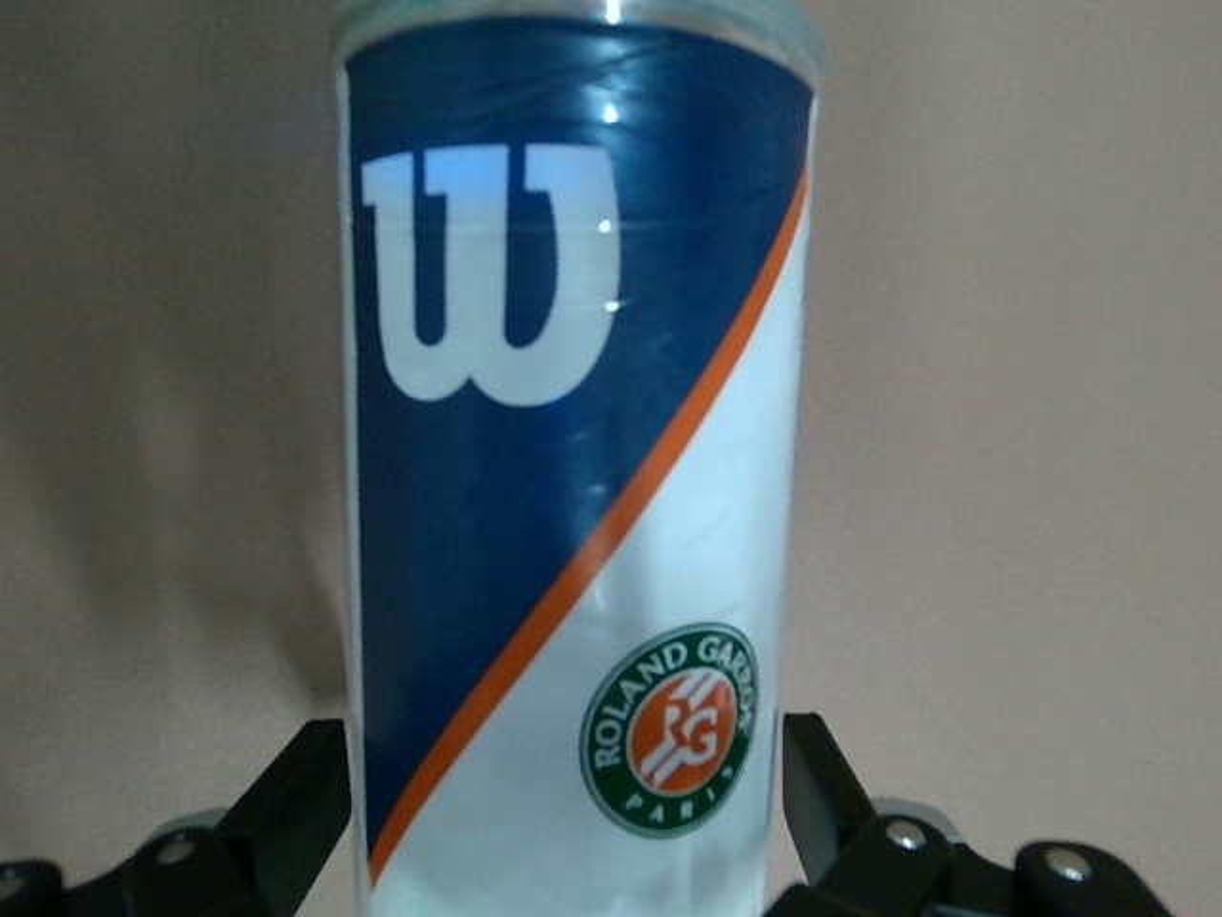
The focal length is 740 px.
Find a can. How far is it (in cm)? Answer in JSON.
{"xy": [575, 180], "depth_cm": 9.0}
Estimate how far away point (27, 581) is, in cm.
15.1
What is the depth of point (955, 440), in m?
0.187
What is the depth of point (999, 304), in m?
0.184
